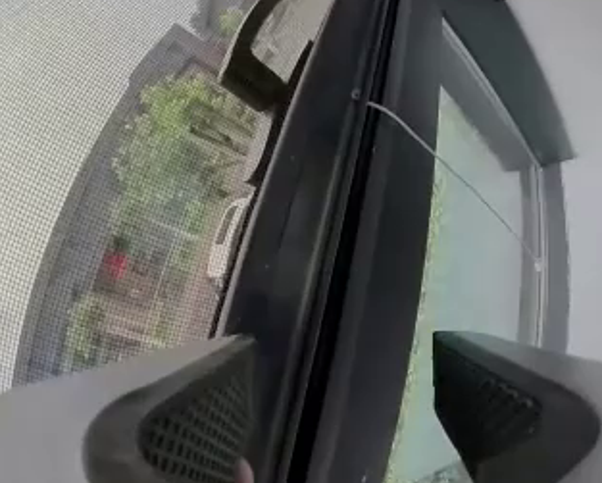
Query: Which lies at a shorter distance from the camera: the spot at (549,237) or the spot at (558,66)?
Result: spot at (558,66)
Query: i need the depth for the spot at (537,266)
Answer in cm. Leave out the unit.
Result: 70.0
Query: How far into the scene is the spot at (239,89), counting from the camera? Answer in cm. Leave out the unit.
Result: 15.5
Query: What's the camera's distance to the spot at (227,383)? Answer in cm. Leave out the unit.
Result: 7.5
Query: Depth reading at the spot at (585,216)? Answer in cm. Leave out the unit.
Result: 61.6
